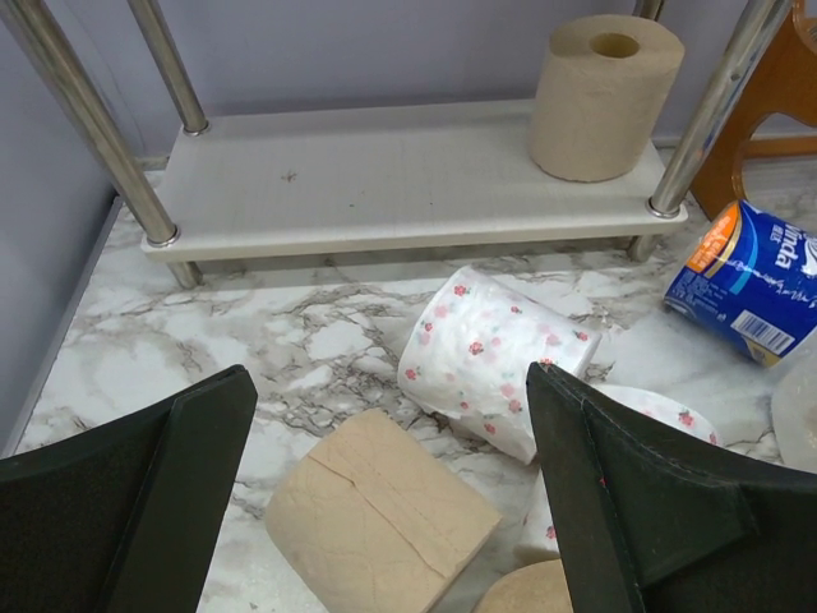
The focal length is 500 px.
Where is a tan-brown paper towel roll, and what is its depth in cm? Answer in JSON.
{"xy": [610, 64], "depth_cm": 40.1}
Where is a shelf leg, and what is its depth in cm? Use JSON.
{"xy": [92, 115], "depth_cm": 34.9}
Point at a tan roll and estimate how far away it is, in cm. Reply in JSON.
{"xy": [534, 588], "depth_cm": 25.2}
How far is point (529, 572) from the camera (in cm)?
25.6
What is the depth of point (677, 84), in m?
0.56
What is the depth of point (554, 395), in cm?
12.4
